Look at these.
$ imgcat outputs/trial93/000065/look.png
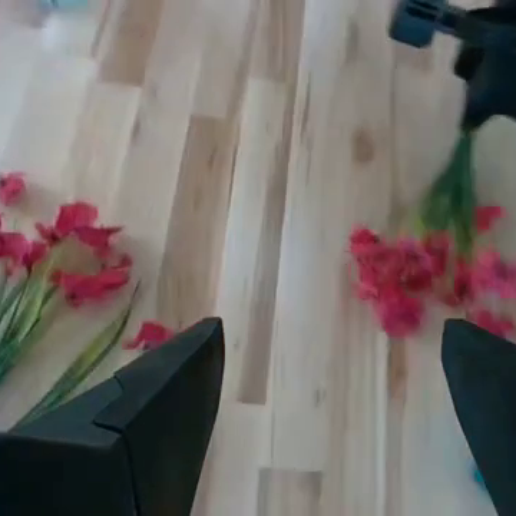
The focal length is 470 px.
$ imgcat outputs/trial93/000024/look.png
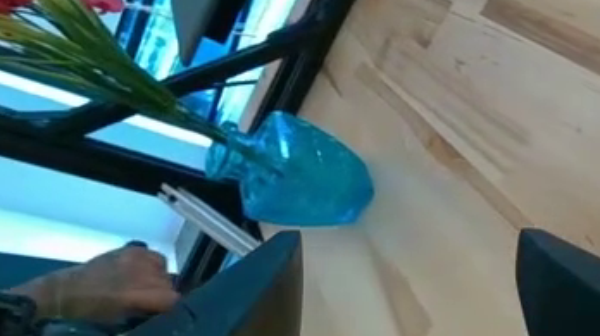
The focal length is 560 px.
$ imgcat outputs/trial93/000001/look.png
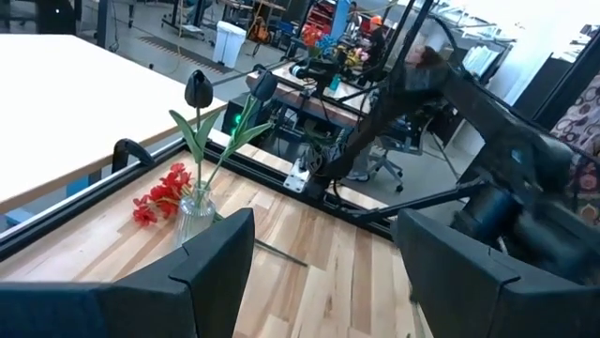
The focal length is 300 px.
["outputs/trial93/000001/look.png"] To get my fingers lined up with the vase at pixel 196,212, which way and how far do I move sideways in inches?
left: 7.1
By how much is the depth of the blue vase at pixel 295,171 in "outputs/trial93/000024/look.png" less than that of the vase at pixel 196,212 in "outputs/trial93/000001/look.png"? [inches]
2.7
